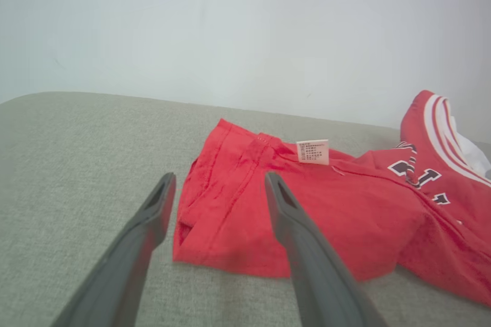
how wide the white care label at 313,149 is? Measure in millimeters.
26 mm
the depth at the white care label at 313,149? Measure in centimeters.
20.4 cm
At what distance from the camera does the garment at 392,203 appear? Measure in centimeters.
16.1 cm
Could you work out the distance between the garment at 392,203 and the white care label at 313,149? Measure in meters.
0.075 m
